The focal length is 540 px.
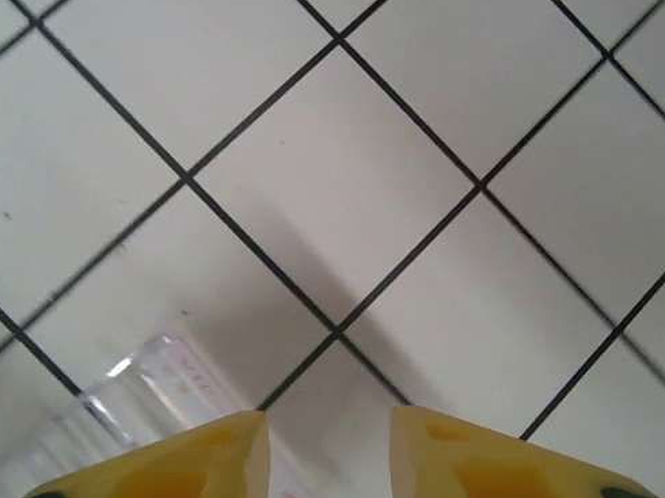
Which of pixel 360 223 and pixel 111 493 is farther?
pixel 360 223

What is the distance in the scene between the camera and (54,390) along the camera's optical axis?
231 millimetres

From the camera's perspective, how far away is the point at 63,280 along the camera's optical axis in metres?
0.234

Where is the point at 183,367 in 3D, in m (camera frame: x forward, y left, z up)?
(0.239, 0.067, -0.053)

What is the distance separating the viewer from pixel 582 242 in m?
0.271

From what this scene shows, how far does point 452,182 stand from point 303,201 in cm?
7.4

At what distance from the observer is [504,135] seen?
0.881 ft

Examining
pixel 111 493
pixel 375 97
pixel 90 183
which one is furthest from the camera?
pixel 375 97

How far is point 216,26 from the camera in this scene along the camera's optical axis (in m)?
0.252

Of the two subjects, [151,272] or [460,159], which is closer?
[151,272]

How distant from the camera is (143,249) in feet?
0.788

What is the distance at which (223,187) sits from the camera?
0.811 ft

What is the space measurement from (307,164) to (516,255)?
0.111 meters

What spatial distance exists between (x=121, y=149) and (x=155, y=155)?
0.015m

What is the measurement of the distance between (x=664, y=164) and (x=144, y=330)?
272mm

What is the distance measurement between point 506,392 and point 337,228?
0.372 ft

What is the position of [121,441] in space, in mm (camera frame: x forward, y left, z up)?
(233, 93, -85)

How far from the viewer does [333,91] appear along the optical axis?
25.8 centimetres

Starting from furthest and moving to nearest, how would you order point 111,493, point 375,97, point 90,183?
1. point 375,97
2. point 90,183
3. point 111,493

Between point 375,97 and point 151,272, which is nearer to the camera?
point 151,272

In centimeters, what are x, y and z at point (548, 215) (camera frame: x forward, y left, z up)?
(26.9, -10.8, 1.7)

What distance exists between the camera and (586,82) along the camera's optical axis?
27.7 cm

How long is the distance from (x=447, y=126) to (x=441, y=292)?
8.1 centimetres
